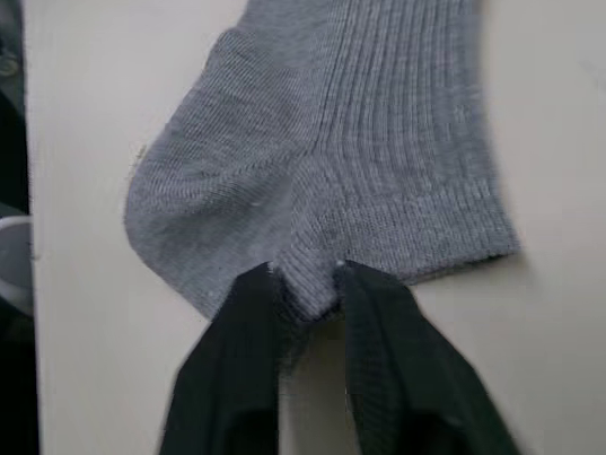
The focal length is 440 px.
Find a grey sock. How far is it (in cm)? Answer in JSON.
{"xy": [324, 141], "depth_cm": 11.9}
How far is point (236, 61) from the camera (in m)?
0.142
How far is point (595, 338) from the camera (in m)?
0.083
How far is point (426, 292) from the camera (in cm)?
9.6
